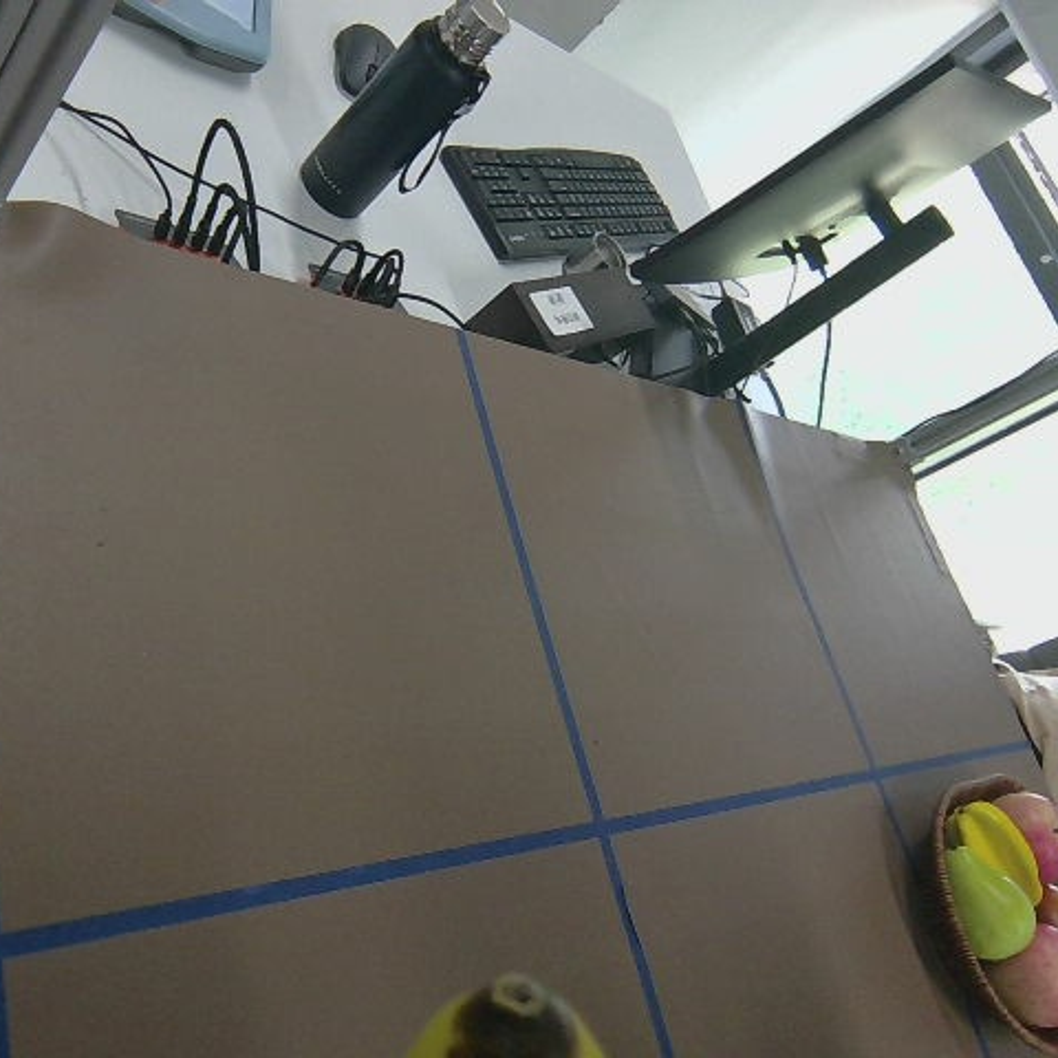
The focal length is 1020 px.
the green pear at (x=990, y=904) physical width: 5 centimetres
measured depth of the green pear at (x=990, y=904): 85 centimetres
